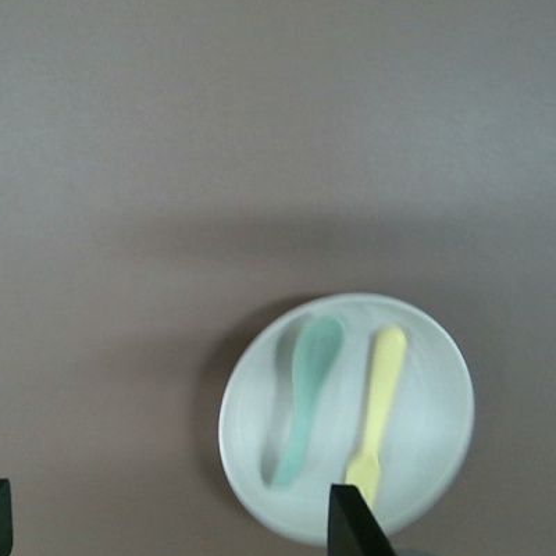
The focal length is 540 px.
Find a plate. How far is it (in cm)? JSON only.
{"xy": [427, 437], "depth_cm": 43.6}
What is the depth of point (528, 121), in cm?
40.0
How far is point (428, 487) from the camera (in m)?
0.432
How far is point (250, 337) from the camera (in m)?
0.410
